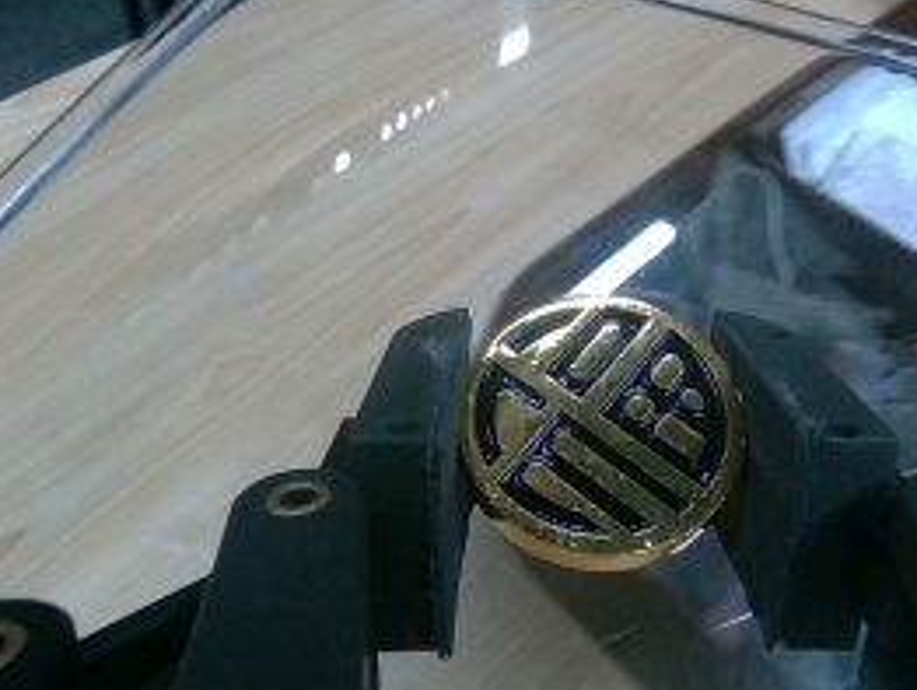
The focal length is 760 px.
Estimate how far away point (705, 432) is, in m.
0.090
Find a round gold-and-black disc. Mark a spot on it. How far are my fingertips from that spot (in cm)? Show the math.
Where the fingertips would meet: at (587, 394), depth ≈ 11.2 cm
Round gold-and-black disc: at (603, 425), depth ≈ 9.1 cm
Forward = object depth - fingertip depth = 9.1 - 11.2 = -2.1 cm
Right of the fingertips ≈ 0.0 cm
Down from the fingertips ≈ 0.2 cm
Straight-line distance = √(forward² + right² + down²) = √((-2.1)² + 0.0² + 0.2²) = 2.1 cm
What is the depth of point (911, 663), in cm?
6.8
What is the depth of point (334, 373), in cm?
24.7
